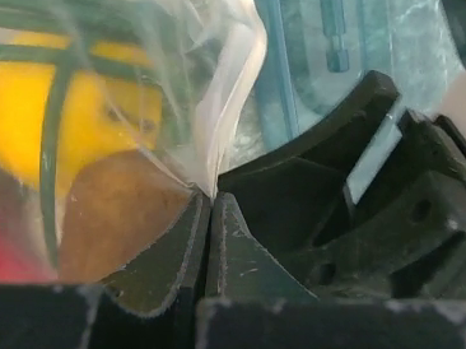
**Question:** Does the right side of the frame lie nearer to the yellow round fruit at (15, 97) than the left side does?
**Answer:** No.

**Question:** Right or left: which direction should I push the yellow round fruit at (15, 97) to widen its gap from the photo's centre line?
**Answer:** Left.

